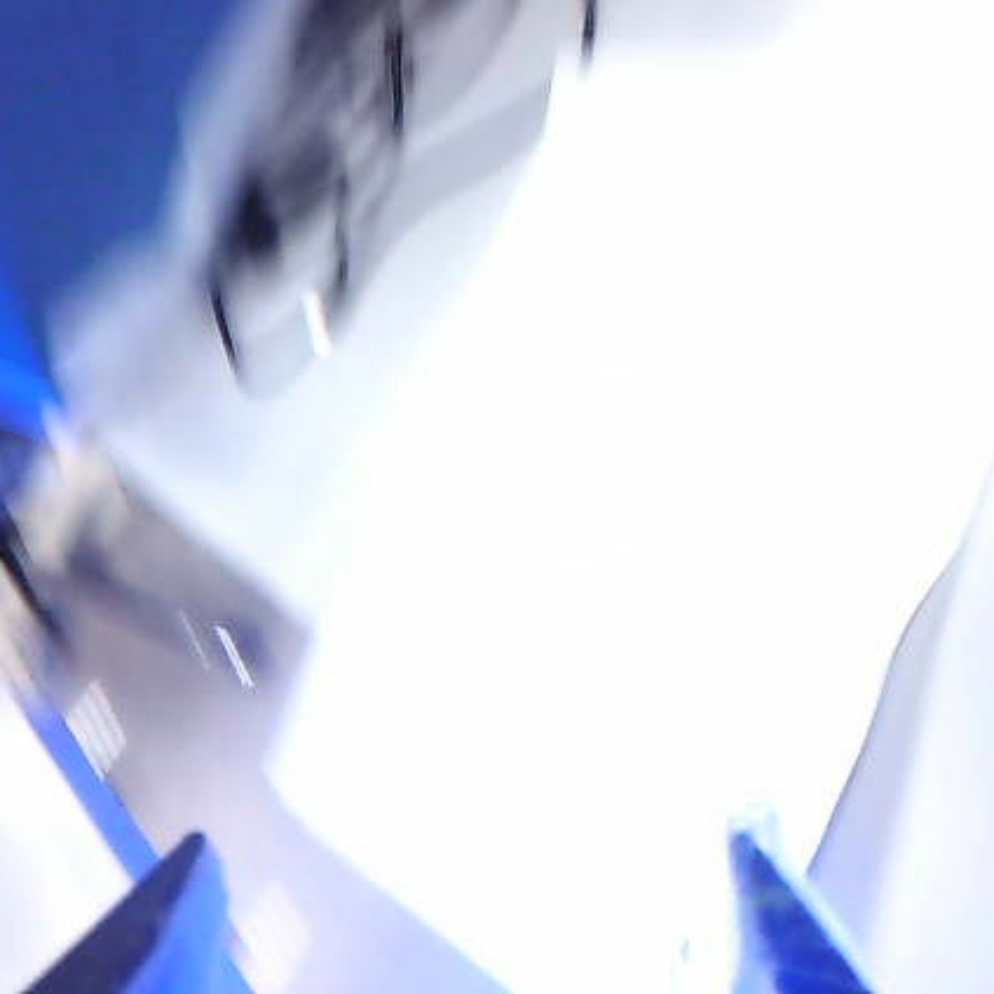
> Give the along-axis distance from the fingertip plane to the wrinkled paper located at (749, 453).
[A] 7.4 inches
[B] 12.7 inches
A
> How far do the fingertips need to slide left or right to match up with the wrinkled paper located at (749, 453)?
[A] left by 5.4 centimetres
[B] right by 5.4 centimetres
B
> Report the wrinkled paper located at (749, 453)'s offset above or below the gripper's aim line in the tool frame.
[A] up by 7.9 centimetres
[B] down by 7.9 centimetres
B
